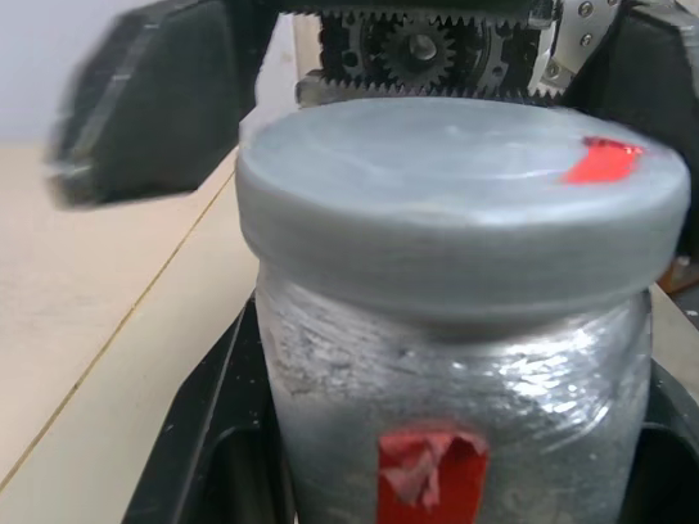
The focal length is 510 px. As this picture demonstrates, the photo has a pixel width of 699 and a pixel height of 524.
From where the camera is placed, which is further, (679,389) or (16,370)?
(16,370)

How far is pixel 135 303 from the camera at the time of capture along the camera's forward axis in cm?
33.8

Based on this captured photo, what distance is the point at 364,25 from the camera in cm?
10.2

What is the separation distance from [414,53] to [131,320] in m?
0.28

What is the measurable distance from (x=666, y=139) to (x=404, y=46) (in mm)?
60

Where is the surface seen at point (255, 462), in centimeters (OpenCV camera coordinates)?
(-1.1, 2.4, 6.1)

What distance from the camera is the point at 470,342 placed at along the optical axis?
2.06 inches

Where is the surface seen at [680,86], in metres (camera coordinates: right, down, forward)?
(0.040, -0.021, 0.060)

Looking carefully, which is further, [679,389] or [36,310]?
[36,310]

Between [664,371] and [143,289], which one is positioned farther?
[143,289]

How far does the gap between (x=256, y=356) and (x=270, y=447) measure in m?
0.01

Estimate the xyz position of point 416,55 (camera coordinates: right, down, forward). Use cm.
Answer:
(1.4, -4.3, 10.5)

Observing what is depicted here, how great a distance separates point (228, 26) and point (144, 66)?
1.19 inches

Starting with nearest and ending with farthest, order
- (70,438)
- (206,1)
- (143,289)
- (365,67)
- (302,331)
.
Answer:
1. (302,331)
2. (206,1)
3. (365,67)
4. (70,438)
5. (143,289)

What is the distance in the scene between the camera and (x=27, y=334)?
0.31 metres

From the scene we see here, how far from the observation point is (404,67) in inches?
4.23

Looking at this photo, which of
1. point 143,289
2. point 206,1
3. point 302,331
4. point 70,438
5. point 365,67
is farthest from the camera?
point 143,289

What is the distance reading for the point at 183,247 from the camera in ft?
1.30

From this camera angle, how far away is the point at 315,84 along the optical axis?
0.372 ft

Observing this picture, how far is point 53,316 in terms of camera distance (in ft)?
1.08

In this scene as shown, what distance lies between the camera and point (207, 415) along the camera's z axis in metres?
0.06

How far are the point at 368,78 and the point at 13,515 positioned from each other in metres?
0.23
